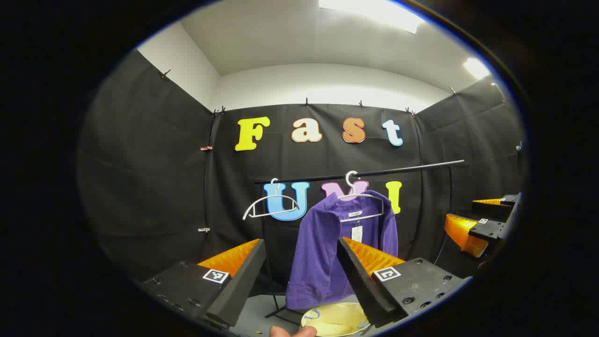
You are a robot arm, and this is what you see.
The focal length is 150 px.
Check whether the distance from the camera to the point at (348,95) exceeds 50 in. Yes or no? Yes
Say which is more distant from the camera: the point at (179,222) or the point at (391,150). The farther one is the point at (391,150).
I need to know: is the point at (268,109) over 70 in from the camera? Yes or no? No
what depth is the point at (250,133) at
Give it in inches. Roughly 45.0 in from the viewpoint.
what is distance of the point at (364,164) to the camera
Give it in inches. That's 42.0 in.
